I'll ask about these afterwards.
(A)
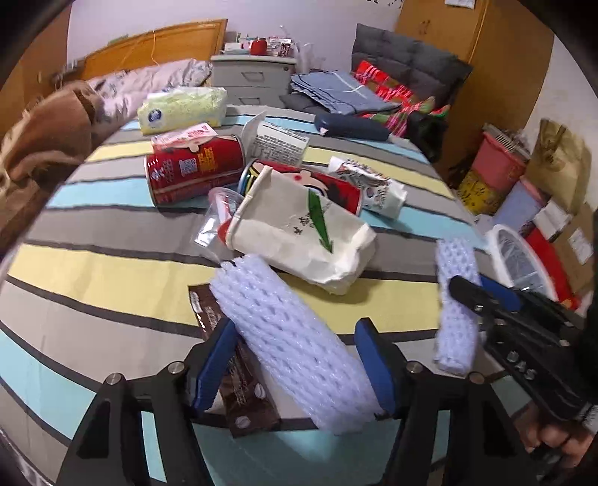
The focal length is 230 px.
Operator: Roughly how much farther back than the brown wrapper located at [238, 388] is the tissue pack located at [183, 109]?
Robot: about 141 mm
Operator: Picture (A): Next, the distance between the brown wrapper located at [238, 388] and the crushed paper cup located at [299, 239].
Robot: about 89 mm
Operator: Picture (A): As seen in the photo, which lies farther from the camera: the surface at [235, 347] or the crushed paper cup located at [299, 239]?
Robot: the crushed paper cup located at [299, 239]
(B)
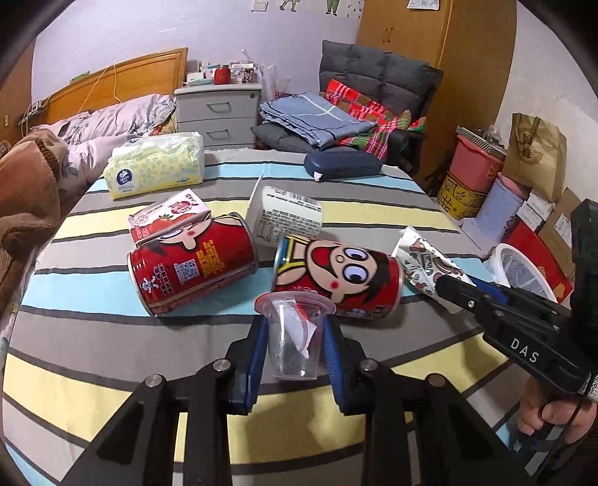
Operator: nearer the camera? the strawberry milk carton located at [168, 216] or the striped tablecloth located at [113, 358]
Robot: the striped tablecloth
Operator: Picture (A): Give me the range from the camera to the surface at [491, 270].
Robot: about 206 mm
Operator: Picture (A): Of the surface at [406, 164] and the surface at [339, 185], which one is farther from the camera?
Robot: the surface at [406, 164]
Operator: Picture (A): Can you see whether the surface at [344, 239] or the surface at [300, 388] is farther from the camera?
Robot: the surface at [344, 239]
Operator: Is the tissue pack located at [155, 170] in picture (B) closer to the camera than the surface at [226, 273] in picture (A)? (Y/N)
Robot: N
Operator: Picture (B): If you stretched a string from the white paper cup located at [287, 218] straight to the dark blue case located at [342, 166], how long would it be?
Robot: about 194 mm
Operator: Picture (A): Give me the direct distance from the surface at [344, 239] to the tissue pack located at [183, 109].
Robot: about 299 mm
